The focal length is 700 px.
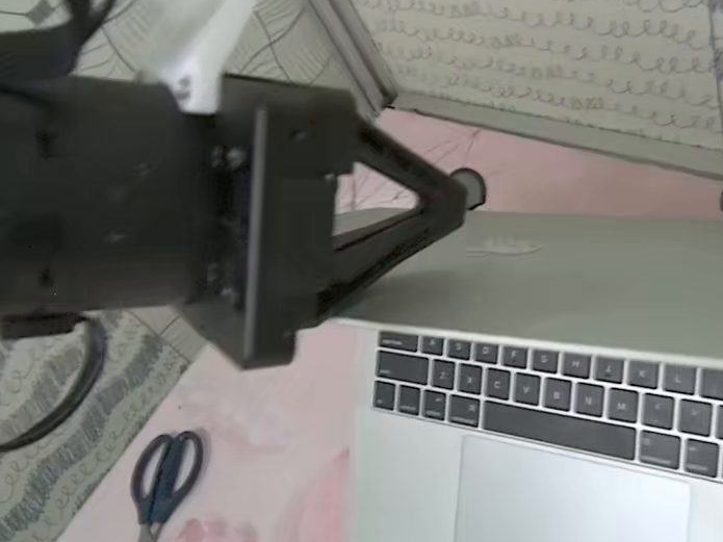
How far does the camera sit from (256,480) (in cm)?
55.6

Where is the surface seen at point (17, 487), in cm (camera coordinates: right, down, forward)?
(-28.8, 17.5, 65.3)

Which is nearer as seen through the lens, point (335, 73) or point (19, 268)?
point (19, 268)

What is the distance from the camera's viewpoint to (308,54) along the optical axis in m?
0.743

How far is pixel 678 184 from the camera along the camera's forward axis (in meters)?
0.514

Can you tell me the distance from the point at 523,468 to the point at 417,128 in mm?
396

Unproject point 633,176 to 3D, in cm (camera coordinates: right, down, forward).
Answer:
(22.3, -7.2, 54.3)

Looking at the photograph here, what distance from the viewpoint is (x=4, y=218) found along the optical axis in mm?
164

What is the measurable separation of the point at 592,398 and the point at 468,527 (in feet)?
0.359

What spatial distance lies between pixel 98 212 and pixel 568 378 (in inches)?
11.17

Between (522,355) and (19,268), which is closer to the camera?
(19,268)

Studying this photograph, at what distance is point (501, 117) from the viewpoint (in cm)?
66.9

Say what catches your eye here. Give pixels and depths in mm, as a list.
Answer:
- laptop [620,500]: 359 mm

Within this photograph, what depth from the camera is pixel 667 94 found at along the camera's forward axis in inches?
20.56

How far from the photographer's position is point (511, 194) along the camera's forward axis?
596 millimetres

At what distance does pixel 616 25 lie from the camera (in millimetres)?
507

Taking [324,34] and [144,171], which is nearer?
[144,171]

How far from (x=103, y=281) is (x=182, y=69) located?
0.178ft
